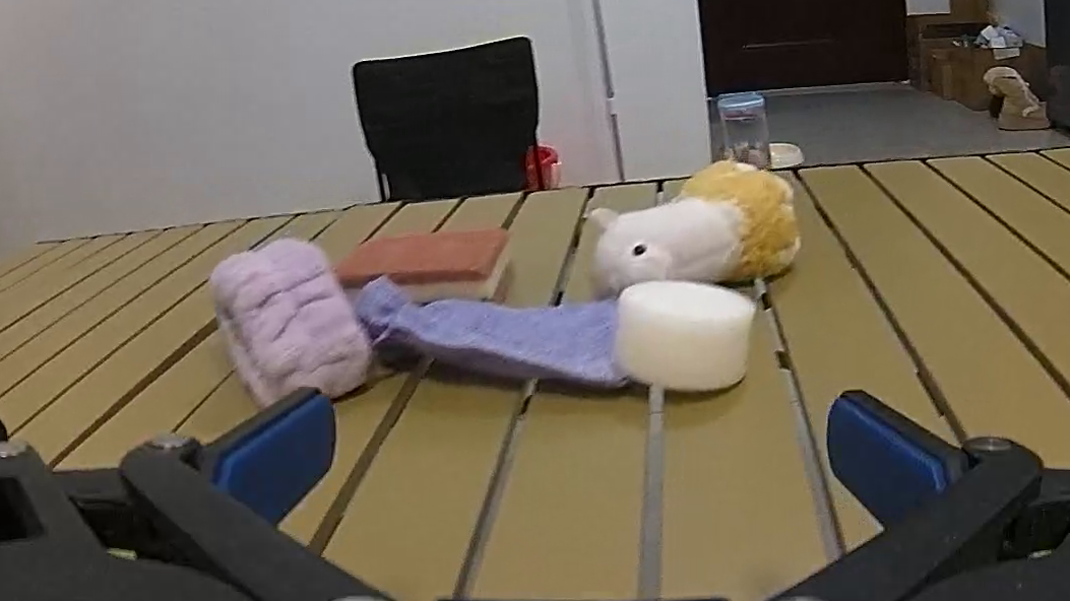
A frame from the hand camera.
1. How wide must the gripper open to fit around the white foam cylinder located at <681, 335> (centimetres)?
6 centimetres
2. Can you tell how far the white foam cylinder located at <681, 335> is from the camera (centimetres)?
31 centimetres
